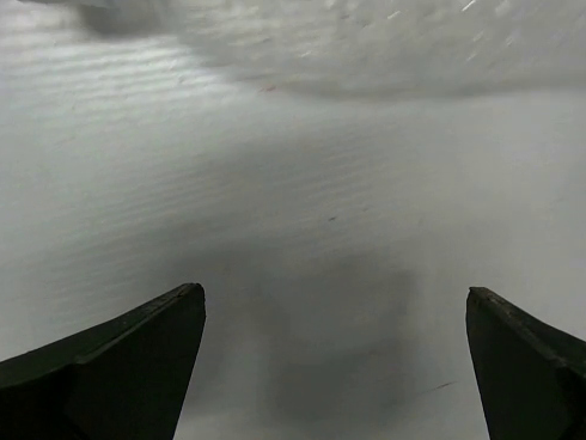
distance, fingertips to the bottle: 0.095 m.
